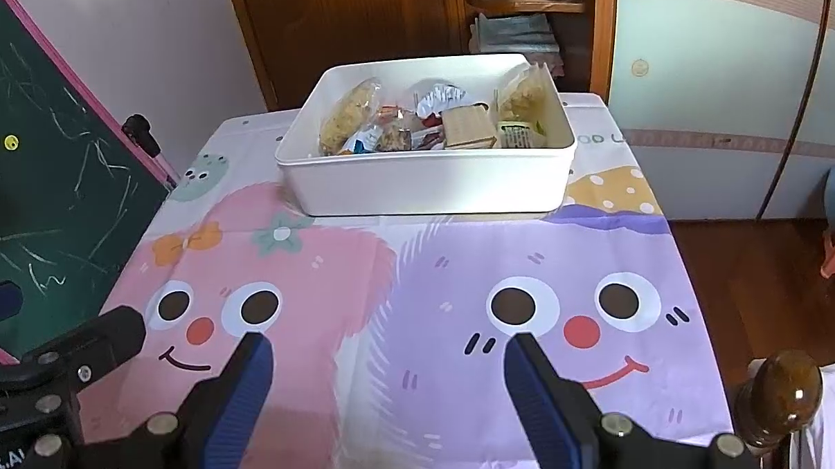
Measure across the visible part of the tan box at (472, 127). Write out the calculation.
Actual size ≈ 5.6 cm
Endpoints: (444, 130), (494, 125)
Size in the image = sqrt((494 - 444)^2 + (130 - 125)^2) = 50 px
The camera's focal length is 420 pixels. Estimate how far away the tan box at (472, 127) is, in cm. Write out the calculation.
Depth = focal length * actual size / size in the image = 420 * 5.6 / 50 = 47.0 cm
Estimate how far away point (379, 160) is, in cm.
41.2
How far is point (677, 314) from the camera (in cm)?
31.7
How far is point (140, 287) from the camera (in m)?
0.459
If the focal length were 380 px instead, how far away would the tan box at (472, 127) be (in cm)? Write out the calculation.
Depth = focal length * actual size / size in the image = 380 * 5.6 / 50 = 42.6 cm
